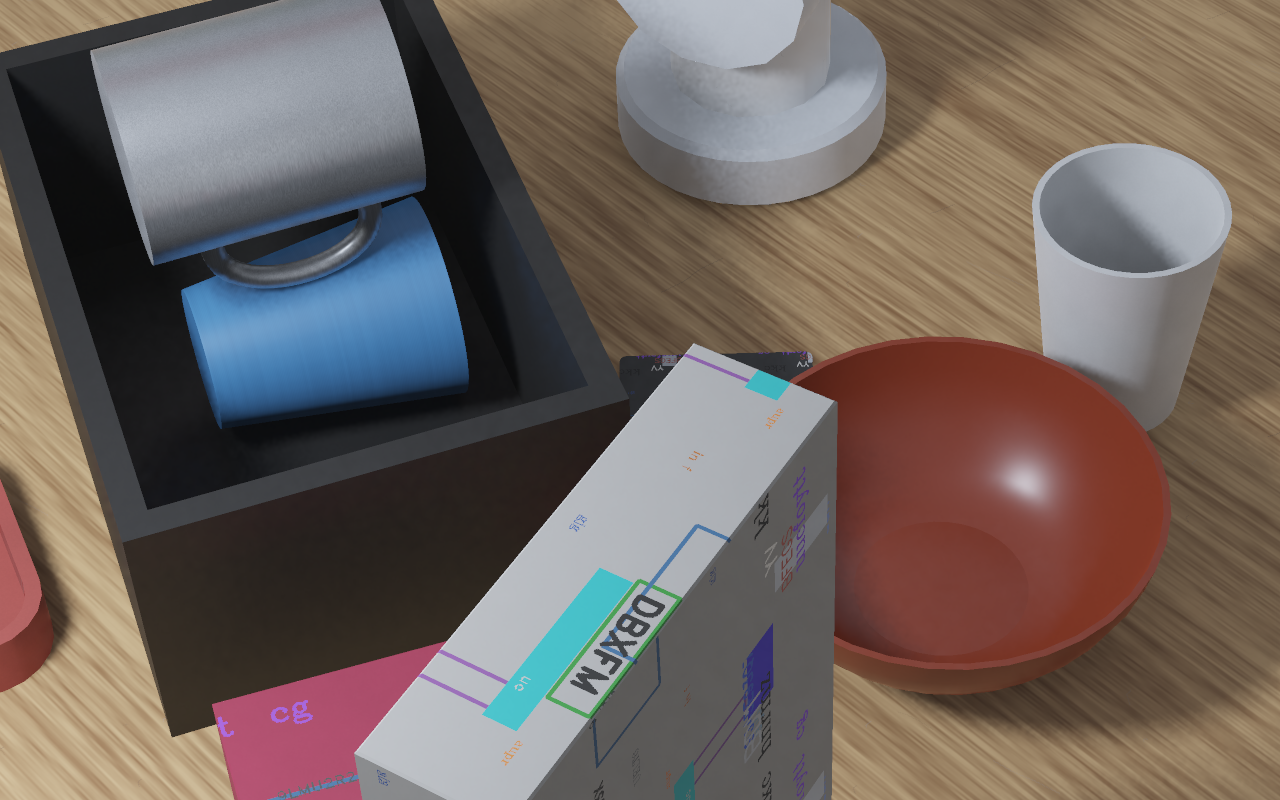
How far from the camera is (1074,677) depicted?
1186 mm

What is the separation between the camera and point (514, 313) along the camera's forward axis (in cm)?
125.6

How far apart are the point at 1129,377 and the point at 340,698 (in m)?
0.369

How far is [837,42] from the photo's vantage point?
4.628 feet

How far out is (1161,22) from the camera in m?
1.466

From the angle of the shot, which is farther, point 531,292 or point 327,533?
point 531,292

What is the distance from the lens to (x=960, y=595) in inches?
47.75

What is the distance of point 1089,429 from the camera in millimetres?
1219

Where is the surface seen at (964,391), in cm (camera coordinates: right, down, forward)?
(13.7, -0.4, 124.3)

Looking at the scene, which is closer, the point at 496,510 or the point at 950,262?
the point at 496,510

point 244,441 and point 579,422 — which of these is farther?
point 244,441

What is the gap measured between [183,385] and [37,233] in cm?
12.6

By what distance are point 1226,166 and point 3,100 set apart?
56.5 cm

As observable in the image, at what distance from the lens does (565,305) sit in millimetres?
1173

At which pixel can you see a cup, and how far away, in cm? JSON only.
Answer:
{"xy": [1129, 233], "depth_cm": 127.1}

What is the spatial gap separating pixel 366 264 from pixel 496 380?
0.097 m

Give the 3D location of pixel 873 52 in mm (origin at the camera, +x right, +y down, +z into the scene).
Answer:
(111, -166, 1404)

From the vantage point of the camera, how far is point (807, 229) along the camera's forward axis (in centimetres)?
137.3
